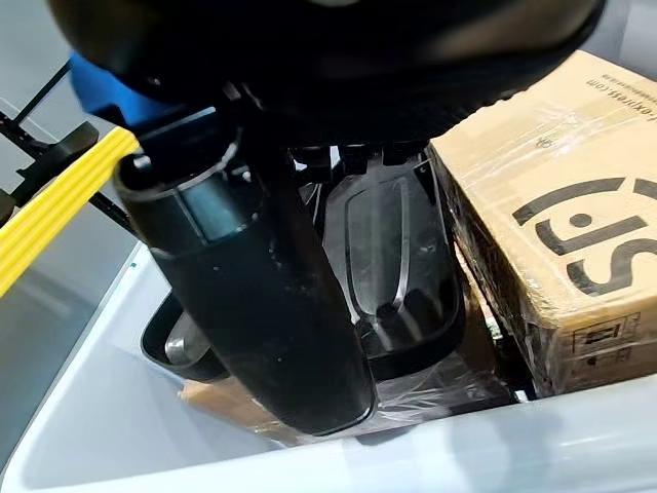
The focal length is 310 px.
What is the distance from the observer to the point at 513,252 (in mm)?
174

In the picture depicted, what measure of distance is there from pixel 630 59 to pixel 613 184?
5.01 inches

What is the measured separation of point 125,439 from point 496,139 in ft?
1.344

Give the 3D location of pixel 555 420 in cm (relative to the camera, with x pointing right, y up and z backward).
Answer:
(6.2, -4.5, -8.4)

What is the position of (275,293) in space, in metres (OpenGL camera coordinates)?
(-0.011, -0.008, -0.065)

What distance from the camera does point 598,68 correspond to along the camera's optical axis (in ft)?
0.748

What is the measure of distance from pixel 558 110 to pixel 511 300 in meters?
0.146

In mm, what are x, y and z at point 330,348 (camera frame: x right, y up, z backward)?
(0, -23, -76)

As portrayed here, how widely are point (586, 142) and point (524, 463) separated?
0.203m

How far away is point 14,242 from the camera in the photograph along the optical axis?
1.353 feet

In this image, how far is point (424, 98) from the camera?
0.054 metres

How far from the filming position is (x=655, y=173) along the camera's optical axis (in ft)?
0.529

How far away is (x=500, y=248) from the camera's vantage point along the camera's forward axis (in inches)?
7.10

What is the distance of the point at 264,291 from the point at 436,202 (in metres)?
0.201

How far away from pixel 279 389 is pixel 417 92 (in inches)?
2.78

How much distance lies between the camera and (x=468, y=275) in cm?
22.9

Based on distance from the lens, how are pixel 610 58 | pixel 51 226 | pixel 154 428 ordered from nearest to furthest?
1. pixel 610 58
2. pixel 154 428
3. pixel 51 226

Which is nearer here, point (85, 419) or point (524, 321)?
point (524, 321)

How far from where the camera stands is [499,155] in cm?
22.3

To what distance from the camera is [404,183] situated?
0.952 feet

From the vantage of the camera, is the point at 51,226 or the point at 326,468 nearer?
the point at 326,468

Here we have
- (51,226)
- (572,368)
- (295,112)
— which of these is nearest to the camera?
(295,112)

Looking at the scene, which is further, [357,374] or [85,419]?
[85,419]
